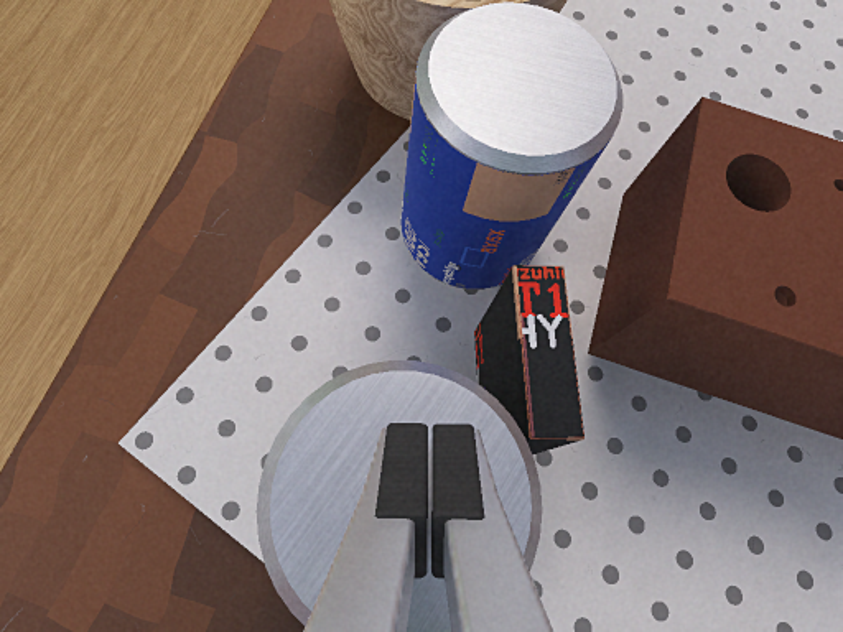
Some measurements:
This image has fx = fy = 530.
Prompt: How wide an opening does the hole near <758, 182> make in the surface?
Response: 2.7 cm

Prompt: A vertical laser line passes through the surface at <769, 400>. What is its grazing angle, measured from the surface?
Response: 0 degrees

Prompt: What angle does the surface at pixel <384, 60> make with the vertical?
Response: 13 degrees

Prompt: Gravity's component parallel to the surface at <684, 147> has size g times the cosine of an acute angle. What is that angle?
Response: 0 degrees

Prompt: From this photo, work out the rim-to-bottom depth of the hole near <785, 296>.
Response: 0.5 cm

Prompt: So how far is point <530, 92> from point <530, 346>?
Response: 8.6 cm

